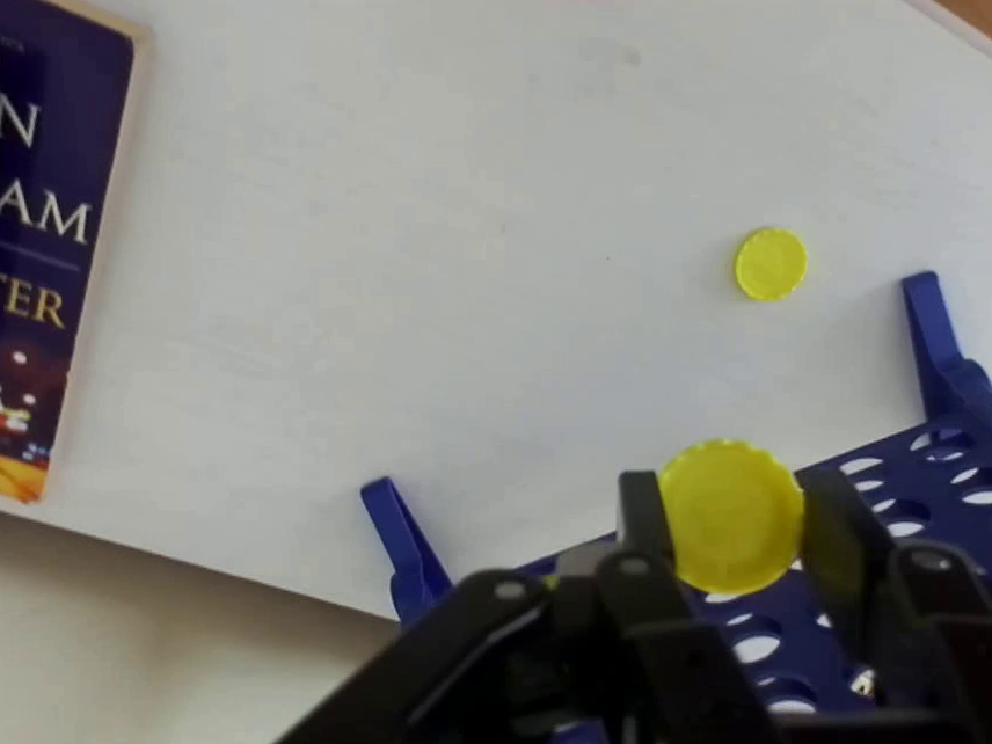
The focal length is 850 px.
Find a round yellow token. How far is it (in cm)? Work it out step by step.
Position in the image: (771, 262)
Edges: (735, 263), (807, 263)
Apparent span = 807 - 735 = 72 px
True span: about 3.2 cm
Depth = focal length * true span / apparent span = 850 * 3.2 / 72 = 37.8 cm
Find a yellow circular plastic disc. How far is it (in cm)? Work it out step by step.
Position in the image: (730, 490)
Edges: (721, 441), (750, 591)
Apparent span = sqrt((750 - 721)^2 + (591 - 441)^2) = 153 px
True span: about 3.1 cm
Depth = focal length * true span / apparent span = 850 * 3.1 / 153 = 17.2 cm
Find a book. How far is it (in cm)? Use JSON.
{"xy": [50, 50], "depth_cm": 29.8}
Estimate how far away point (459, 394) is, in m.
0.386
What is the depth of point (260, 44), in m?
0.312
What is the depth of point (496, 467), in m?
0.405
